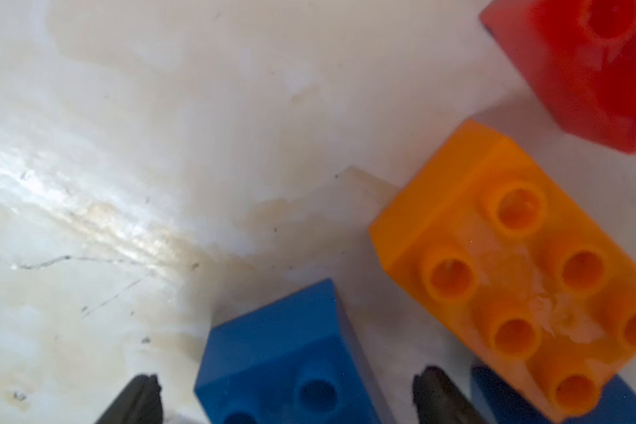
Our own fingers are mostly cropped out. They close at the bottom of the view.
Prompt: How far are you from the red brick seen at (630, 17)? Measure from the fingertips. Give it in centimeters.
Response: 9.1 cm

Prompt: how far do my fingers have to go to hit the orange brick seen at (528, 271), each way
Give it in centimeters.
Response: right 4.3 cm, up 3.2 cm and forward 0.2 cm

Prompt: Give me the fingertip distance to the dark blue brick seen at (309, 421). Give it in centimeters.
Response: 0.9 cm

